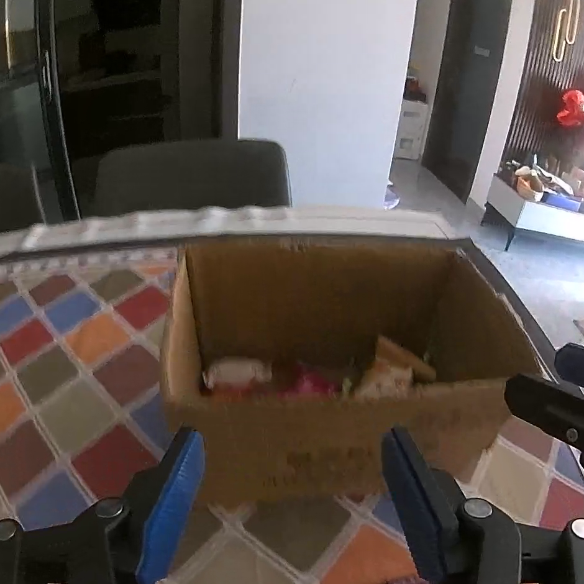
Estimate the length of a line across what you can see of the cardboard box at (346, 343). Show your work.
Real span ≈ 19.5 cm
Opposite edges: (337, 240), (361, 492)
Apparent span = √((361 - 337)² + (492 - 240)²) = 253 px
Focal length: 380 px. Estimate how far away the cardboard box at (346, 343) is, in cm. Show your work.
Depth = focal length · real span / apparent span = 380 · 19.5 / 253 = 29.3 cm
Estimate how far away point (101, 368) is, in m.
0.373
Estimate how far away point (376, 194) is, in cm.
146.1
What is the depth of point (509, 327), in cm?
24.3
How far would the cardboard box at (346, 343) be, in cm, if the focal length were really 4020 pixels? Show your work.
Depth = focal length · real span / apparent span = 4020 · 19.5 / 253 = 309.8 cm
